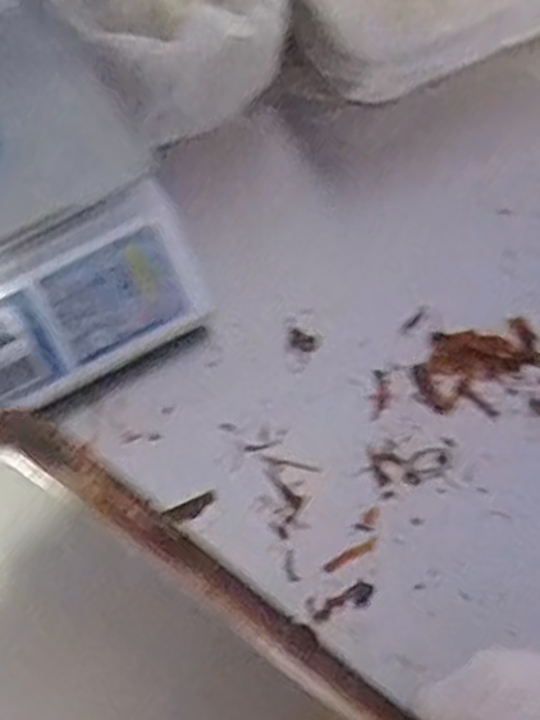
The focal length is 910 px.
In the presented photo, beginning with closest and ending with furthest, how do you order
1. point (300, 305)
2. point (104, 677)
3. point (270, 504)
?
point (104, 677), point (270, 504), point (300, 305)

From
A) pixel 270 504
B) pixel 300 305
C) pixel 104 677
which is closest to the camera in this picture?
pixel 104 677

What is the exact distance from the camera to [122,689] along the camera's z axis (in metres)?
0.523

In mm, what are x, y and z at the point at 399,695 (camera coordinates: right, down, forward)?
(103, 266, 690)

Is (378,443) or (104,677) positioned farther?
(378,443)

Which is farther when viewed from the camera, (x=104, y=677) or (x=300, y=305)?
(x=300, y=305)

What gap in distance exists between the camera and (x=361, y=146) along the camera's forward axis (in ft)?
2.931

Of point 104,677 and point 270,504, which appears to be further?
point 270,504

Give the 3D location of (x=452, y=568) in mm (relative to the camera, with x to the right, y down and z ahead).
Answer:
(150, 173, 736)

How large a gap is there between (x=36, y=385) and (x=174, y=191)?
7.72 inches

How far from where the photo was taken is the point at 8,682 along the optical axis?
1.601ft

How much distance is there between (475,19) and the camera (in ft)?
3.010

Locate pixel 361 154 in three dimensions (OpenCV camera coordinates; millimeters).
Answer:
(82, -181, 891)

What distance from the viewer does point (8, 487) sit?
0.497m

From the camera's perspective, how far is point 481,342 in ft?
2.692

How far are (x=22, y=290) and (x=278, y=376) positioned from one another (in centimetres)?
22.7

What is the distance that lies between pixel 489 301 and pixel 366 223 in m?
0.133

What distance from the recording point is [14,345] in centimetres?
72.5

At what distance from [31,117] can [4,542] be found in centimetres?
39.6

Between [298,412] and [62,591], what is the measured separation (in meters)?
0.326

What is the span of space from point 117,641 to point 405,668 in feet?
0.893

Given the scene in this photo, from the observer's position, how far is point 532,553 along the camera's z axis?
2.454ft

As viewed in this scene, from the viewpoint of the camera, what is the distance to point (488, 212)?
912 millimetres
